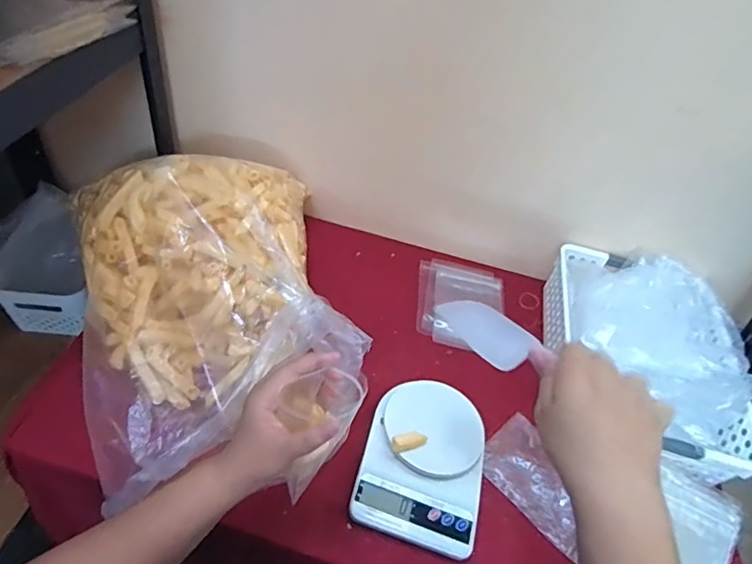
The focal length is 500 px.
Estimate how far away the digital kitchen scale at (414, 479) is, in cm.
54.8
